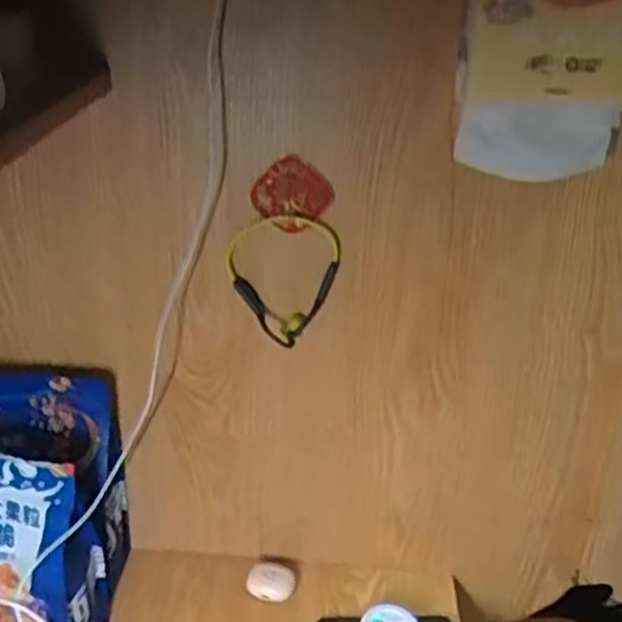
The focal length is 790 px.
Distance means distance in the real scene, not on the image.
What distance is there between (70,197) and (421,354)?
37.5 cm

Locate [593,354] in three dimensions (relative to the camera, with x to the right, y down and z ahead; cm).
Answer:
(28.0, 4.3, 78.6)

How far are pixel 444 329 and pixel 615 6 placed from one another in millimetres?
327

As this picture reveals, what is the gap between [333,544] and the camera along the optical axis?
0.909 meters

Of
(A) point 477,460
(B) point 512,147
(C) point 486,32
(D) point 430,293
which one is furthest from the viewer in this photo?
(A) point 477,460

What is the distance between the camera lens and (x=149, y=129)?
0.713 metres

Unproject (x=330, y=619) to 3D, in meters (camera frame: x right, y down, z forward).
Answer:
(0.020, 0.324, 0.828)

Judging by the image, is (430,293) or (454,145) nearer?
(454,145)

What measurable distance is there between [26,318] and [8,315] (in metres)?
0.018

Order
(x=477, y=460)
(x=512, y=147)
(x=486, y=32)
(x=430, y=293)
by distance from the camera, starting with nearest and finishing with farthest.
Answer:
(x=486, y=32) → (x=512, y=147) → (x=430, y=293) → (x=477, y=460)

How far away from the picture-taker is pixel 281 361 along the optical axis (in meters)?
0.793

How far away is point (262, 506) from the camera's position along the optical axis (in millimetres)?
891

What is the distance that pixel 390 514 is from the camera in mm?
886

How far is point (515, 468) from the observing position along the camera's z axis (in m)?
0.852

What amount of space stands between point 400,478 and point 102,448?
1.049ft

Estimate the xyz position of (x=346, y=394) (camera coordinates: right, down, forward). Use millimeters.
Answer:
(37, 86, 813)

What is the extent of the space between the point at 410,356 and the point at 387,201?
0.552 feet

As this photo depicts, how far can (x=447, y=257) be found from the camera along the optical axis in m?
0.746

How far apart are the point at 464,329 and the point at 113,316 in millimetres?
350

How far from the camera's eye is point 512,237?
715 mm

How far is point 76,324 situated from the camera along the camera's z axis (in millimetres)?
800

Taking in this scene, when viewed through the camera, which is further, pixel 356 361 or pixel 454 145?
pixel 356 361
